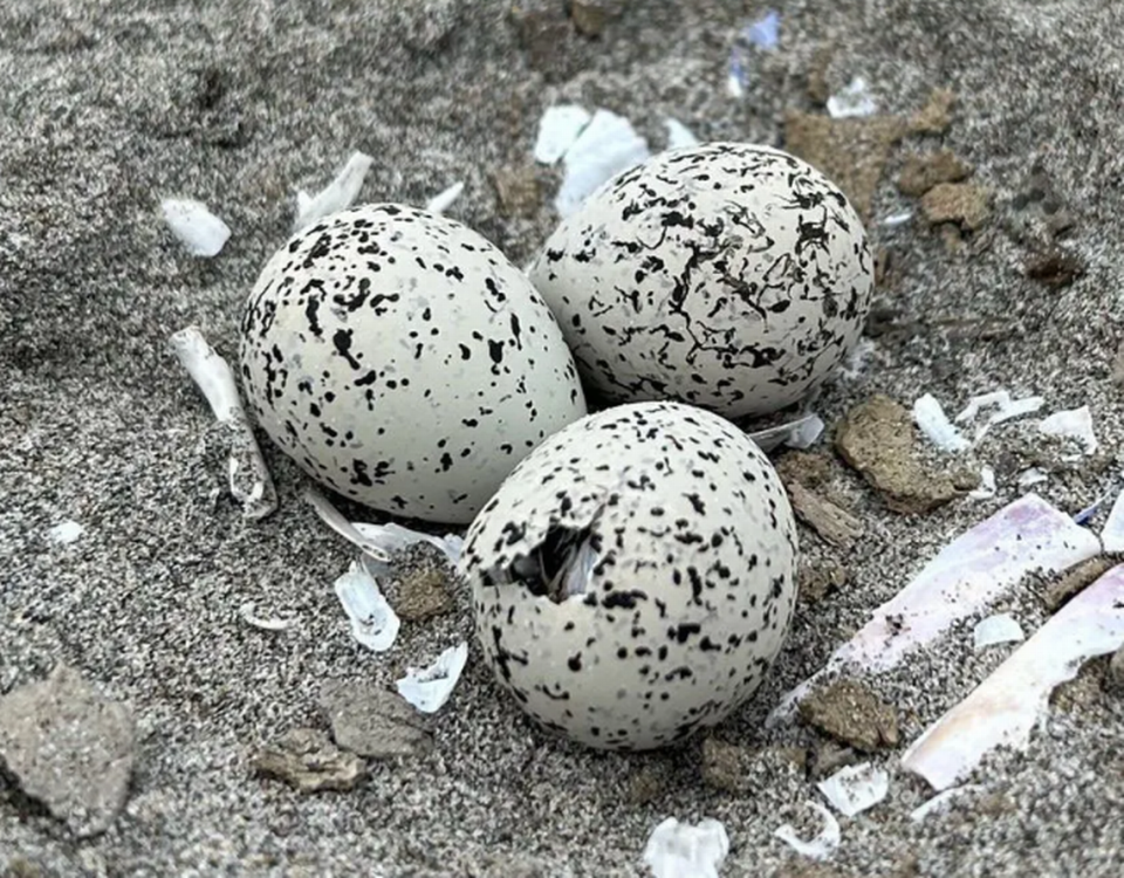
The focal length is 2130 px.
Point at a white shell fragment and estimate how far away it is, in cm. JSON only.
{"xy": [960, 585], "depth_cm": 15.8}
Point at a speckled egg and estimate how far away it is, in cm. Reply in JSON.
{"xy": [404, 361], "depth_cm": 15.3}
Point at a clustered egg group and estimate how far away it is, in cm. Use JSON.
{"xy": [521, 452], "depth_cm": 15.8}
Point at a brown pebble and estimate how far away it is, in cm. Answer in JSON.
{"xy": [890, 457], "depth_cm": 16.9}
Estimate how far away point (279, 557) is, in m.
0.16
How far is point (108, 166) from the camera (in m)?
0.18
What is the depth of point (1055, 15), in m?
0.19
